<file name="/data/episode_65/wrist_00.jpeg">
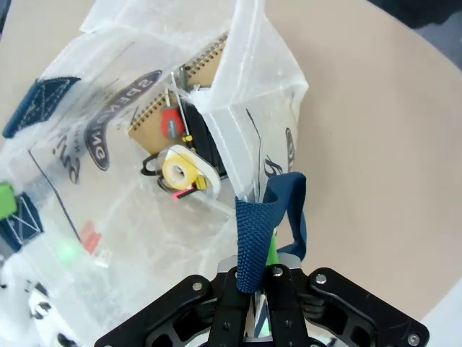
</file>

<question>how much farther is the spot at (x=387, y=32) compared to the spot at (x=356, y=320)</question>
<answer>202 millimetres</answer>
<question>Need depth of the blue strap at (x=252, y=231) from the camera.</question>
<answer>100 millimetres</answer>
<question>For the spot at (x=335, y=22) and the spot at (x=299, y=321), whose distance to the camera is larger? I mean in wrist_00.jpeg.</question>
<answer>The spot at (x=335, y=22)</answer>
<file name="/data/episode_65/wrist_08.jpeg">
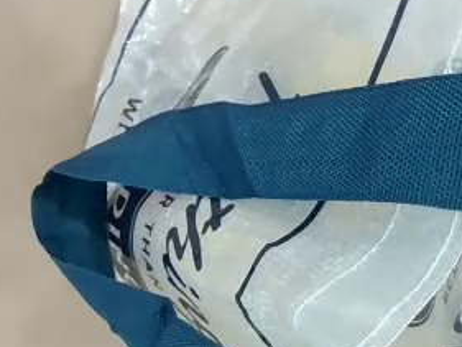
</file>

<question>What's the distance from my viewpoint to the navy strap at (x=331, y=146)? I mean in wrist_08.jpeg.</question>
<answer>146 millimetres</answer>
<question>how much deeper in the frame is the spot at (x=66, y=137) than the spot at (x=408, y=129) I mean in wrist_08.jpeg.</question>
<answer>260 millimetres</answer>
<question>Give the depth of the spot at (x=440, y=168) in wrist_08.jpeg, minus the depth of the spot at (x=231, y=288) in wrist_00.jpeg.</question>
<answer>32 millimetres</answer>
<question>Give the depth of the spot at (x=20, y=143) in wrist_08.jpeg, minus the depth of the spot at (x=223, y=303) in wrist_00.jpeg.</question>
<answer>297 millimetres</answer>
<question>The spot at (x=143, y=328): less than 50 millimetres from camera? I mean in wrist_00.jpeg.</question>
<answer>No</answer>
